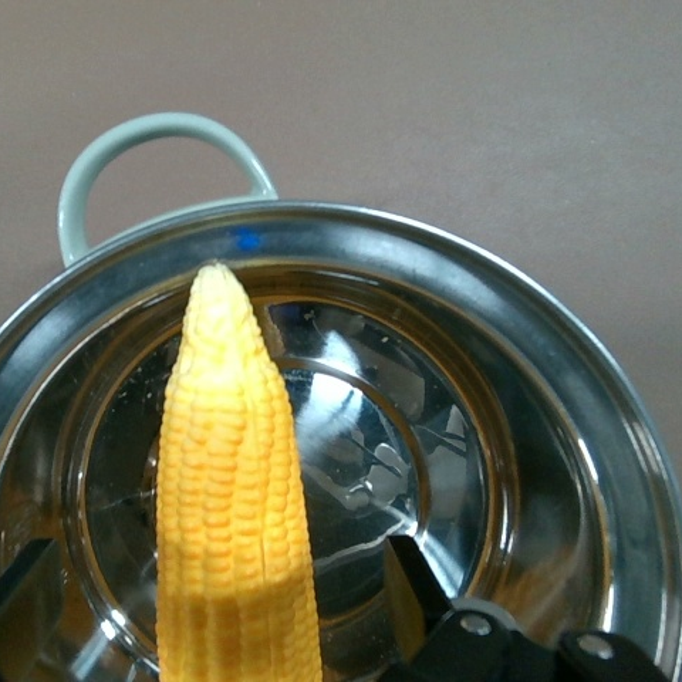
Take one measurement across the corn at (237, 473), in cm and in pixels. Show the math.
Actual span ≈ 4.0 cm
Edge pixels: (158, 473), (299, 473)
Span in pixels = 299 − 158 = 141 px
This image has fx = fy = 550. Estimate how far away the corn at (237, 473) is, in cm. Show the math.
Distance = focal length × actual span ÷ span in pixels = 550 × 4.0 ÷ 141 = 15.6 cm
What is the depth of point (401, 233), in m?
0.154
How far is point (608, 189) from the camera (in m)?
0.277
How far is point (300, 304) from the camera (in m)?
0.250
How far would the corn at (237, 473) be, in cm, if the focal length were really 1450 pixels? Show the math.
Distance = focal length × actual span ÷ span in pixels = 1450 × 4.0 ÷ 141 = 41.1 cm
